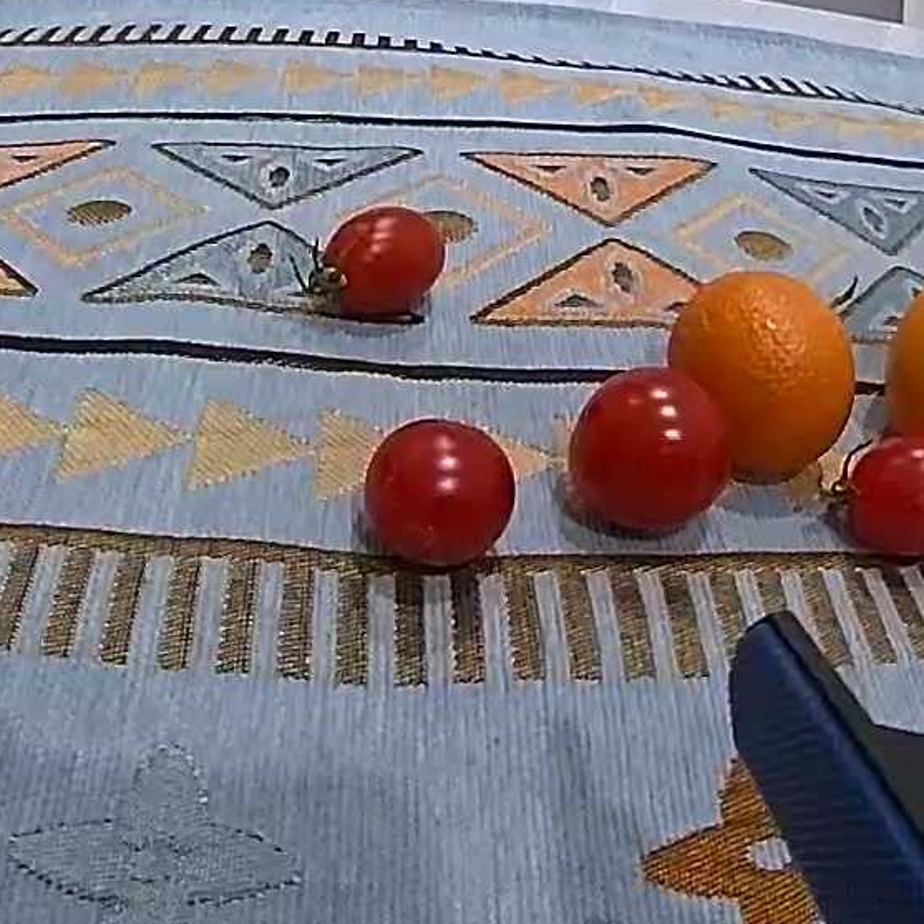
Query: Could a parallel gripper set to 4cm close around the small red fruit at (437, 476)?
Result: Yes.
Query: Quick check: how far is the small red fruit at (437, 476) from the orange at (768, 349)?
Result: 7.8cm.
